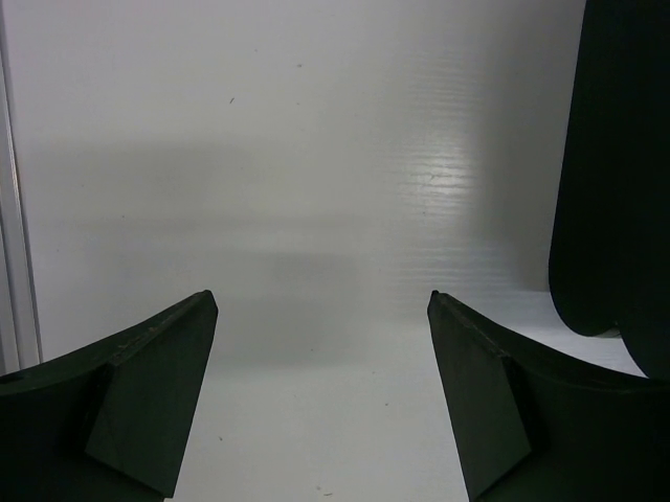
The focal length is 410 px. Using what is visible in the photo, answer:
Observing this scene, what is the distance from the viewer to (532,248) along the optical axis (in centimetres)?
23.6

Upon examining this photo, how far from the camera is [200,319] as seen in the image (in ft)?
0.442

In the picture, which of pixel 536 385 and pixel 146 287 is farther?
pixel 146 287

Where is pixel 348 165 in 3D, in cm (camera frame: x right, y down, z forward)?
(0.5, -4.8, 23.1)

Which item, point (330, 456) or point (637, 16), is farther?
point (330, 456)

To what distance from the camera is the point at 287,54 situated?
221 mm

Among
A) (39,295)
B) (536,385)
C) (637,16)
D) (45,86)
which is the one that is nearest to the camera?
(536,385)

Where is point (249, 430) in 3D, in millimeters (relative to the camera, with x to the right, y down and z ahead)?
(-57, 113, 258)

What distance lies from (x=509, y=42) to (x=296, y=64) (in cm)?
11.5

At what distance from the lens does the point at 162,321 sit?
11.4 cm

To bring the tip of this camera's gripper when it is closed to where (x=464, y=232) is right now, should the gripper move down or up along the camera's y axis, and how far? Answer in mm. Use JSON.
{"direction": "up", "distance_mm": 29}

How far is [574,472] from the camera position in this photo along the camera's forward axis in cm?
6.4

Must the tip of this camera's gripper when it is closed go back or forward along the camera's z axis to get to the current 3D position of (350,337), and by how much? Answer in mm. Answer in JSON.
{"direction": "forward", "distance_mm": 98}

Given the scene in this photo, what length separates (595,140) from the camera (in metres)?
0.200

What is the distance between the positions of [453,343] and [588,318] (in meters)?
0.115

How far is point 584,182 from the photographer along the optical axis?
20.7cm

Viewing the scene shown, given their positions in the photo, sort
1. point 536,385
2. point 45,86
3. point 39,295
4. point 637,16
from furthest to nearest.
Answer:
point 39,295 → point 45,86 → point 637,16 → point 536,385

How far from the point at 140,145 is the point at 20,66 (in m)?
0.077

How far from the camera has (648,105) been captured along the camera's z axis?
0.543 ft

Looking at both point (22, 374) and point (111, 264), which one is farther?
point (111, 264)

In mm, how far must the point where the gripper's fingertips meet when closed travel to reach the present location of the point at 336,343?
106

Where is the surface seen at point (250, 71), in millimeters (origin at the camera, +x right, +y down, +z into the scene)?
(-48, -98, 223)

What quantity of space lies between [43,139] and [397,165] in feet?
0.661

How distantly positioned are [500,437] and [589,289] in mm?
140

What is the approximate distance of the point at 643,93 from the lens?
0.169m

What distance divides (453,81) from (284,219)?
0.396 feet

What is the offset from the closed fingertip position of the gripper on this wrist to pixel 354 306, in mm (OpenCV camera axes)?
(16, 14, 95)
